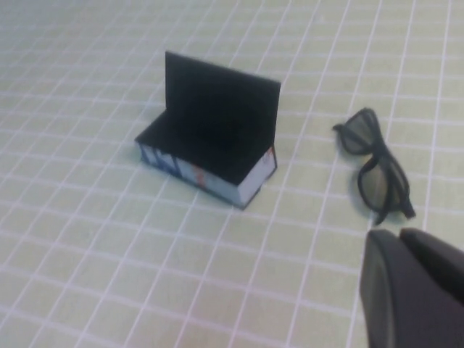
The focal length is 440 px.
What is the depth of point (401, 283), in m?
0.084
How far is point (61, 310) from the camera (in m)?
0.444
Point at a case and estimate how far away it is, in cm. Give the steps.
Position in the image: (214, 127)
Opposite edges: (194, 186), (235, 70)
Apparent size = sqrt((235 - 194)^2 + (186 - 70)^2) = 123 px
True size: about 13.9 cm
Depth = focal length * true size / apparent size = 440 * 13.9 / 123 = 49.7 cm
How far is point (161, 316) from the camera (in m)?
0.414
